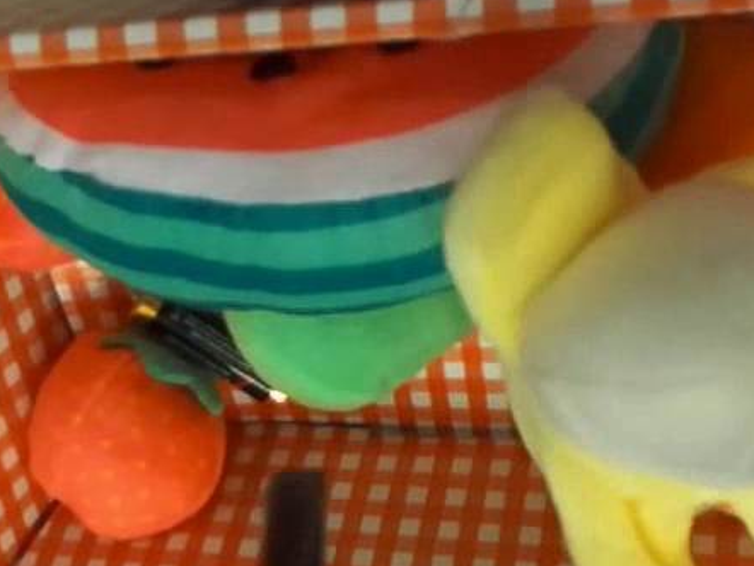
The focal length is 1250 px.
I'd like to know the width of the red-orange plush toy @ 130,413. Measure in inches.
2.1in

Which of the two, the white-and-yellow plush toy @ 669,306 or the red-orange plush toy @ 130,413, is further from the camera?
The red-orange plush toy

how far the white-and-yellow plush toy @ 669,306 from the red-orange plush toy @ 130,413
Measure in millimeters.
180mm

